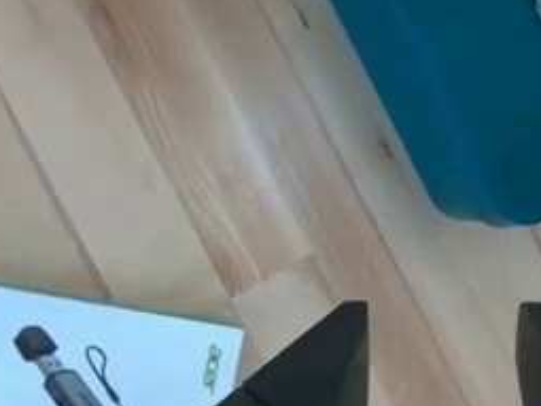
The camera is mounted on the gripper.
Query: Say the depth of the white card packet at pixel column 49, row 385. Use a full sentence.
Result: Seen from the camera, the white card packet at pixel column 49, row 385 lies at a depth of 0.285 meters.
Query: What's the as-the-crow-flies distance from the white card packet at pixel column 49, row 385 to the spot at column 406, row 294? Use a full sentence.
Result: The direct distance between the white card packet at pixel column 49, row 385 and the spot at column 406, row 294 works out to 0.163 meters.
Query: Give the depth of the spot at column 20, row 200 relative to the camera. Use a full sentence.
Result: Seen from the camera, the spot at column 20, row 200 lies at a depth of 0.308 meters.
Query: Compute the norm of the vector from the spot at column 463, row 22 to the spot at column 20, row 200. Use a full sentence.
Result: The vector from the spot at column 463, row 22 to the spot at column 20, row 200 has a length of 0.235 meters.
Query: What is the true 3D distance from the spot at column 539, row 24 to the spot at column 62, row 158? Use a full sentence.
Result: The distance of the spot at column 539, row 24 from the spot at column 62, row 158 is about 0.260 meters.
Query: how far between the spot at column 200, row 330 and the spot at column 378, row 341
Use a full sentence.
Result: The spot at column 200, row 330 and the spot at column 378, row 341 sit about 0.089 meters from each other.
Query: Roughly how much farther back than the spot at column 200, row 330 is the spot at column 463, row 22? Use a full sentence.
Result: With the spot at column 200, row 330 set to zero depth, the spot at column 463, row 22 sits at 0.064 meters.
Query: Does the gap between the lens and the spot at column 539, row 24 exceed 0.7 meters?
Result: no
